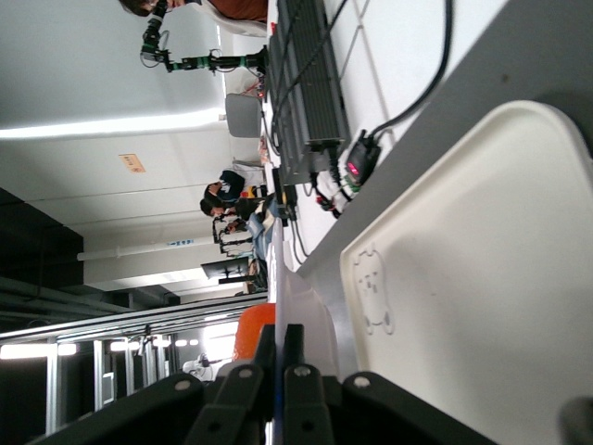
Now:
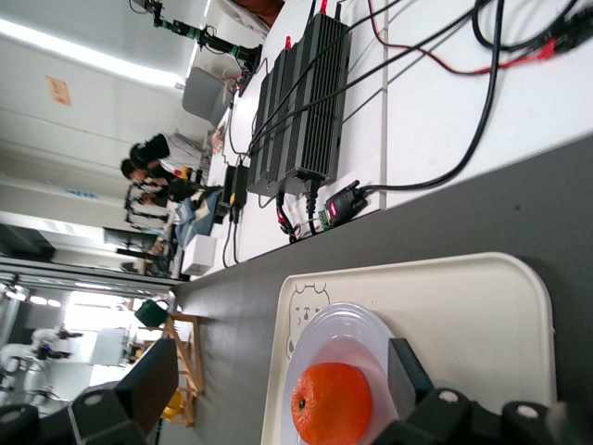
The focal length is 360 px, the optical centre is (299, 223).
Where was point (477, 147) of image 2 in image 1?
[452, 33]
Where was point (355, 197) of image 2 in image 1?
[366, 147]
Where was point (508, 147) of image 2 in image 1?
[480, 16]
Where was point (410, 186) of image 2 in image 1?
[408, 110]
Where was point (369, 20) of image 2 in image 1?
out of view
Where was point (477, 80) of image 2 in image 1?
out of view
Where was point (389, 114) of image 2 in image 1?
[371, 48]
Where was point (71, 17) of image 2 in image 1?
[119, 97]
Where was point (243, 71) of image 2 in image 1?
[259, 77]
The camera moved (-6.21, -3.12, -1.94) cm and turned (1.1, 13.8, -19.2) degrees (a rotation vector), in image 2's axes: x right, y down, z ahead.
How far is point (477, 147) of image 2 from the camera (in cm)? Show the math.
Match in image 1: (452, 33)
Lens distortion: small
With the camera's turn undone = (452, 33) rotated by (-1.1, -13.8, 19.2) degrees = (405, 99)
Parallax in x = 405 - 477 = -72 px
Pixels from centre = 405 - 299 = 106 px
Depth = (focal length · move right - pixels from centre · move ahead) / parallax = (360 · (-6.21) - 106 · (-1.94)) / (-72) = (-2235.6 - (-205.64)) / (-72) = -2029.96 / (-72) = 28.2 cm
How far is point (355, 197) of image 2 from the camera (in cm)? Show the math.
Match in image 1: (366, 147)
Lens distortion: small
With the camera's turn undone = (366, 147) rotated by (-1.1, -13.8, 19.2) degrees = (300, 167)
Parallax in x = 300 - 355 = -55 px
Pixels from centre = 300 - 299 = 1 px
Depth = (focal length · move right - pixels from centre · move ahead) / parallax = (360 · (-6.21) - 1 · (-1.94)) / (-55) = (-2235.6 - (-1.94)) / (-55) = -2233.66 / (-55) = 40.6 cm
